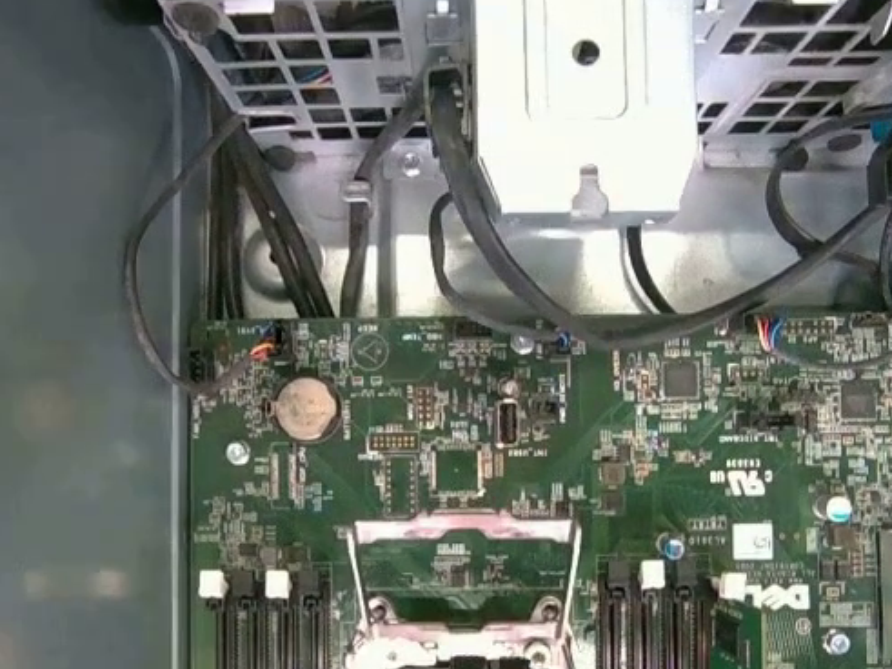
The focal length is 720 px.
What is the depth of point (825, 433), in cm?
23.5
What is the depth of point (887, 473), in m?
0.23
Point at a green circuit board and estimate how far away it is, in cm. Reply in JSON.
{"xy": [700, 448], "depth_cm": 23.5}
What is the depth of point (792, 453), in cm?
23.5
